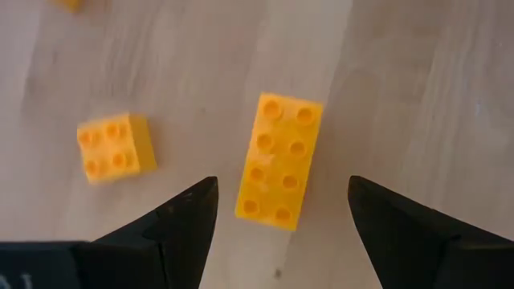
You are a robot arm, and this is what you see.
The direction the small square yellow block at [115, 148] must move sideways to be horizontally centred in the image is right.
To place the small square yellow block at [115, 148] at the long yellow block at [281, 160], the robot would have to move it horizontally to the right in the image.
